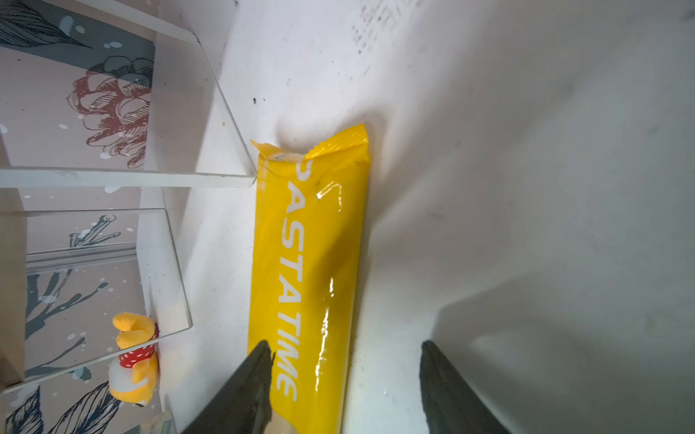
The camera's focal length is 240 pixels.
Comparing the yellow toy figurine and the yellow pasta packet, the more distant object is the yellow toy figurine.
